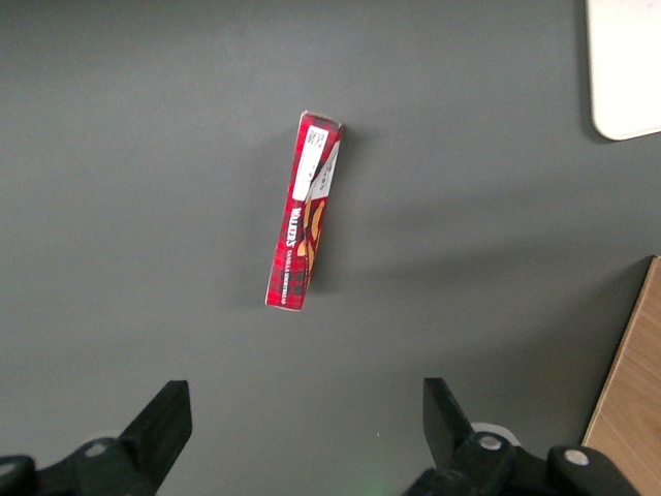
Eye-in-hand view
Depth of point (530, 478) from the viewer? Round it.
~4in

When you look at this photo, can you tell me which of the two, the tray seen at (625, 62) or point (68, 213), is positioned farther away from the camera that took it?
Point (68, 213)

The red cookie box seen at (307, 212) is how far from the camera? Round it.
~18in

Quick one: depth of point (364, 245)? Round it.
~21in

